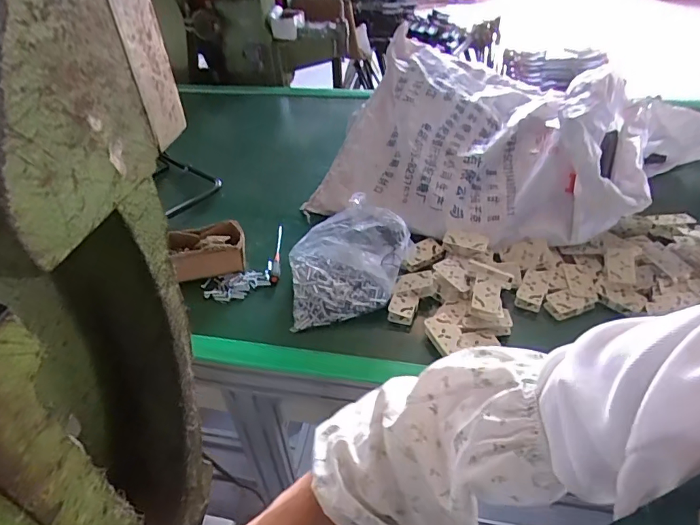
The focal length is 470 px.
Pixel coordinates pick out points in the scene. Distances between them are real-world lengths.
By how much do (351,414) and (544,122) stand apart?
2.932 feet

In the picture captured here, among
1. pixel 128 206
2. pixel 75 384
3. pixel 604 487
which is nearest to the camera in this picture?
pixel 128 206

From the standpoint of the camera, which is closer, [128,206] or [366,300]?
[128,206]

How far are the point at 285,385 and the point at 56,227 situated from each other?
26.62 inches

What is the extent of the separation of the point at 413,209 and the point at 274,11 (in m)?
1.439

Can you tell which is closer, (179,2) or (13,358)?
(13,358)

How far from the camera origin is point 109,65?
0.127m

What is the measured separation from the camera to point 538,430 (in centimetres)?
28.5

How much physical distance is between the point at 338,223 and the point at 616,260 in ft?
1.601

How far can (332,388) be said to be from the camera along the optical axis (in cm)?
74.2

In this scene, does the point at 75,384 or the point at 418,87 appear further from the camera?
the point at 418,87

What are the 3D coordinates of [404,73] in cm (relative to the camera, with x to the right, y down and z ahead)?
(12.3, -42.8, 106.9)

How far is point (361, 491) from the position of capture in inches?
14.52

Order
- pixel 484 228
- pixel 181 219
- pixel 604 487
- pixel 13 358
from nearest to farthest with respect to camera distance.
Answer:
pixel 13 358, pixel 604 487, pixel 484 228, pixel 181 219

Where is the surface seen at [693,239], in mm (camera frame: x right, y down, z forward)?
(621, -42, 852)

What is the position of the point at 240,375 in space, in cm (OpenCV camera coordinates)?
(-17.5, 18.1, 75.6)

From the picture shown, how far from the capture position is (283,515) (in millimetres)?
401

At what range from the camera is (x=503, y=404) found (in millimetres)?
304

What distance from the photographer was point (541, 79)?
2.175 m

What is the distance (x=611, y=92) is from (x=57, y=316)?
1.045m

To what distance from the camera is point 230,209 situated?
3.841 ft

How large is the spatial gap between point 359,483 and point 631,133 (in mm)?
977

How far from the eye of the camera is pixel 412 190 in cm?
94.2
